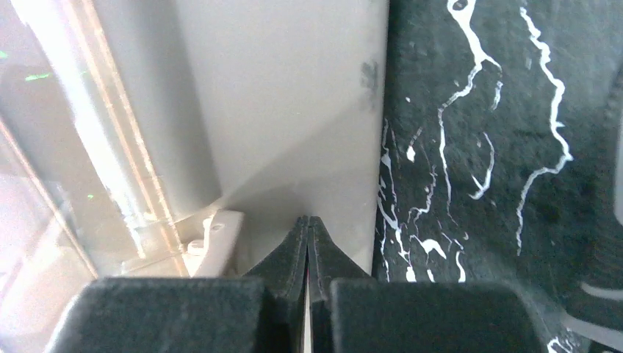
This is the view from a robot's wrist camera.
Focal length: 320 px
> How far off is pixel (427, 123) from pixel (255, 210)? (in inches) Return JSON.
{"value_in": 3}
> What depth does the camera see pixel (417, 107) at? (in inches) Return JSON.
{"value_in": 5}
> What depth does the camera see pixel (430, 94) at? (in inches) Return JSON.
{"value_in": 5}
> What is the depth value of pixel (461, 180)? (in inches) Return JSON.
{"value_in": 5}
> At what distance from the camera does pixel (255, 210) appear? (in inches) Return JSON.
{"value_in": 6}
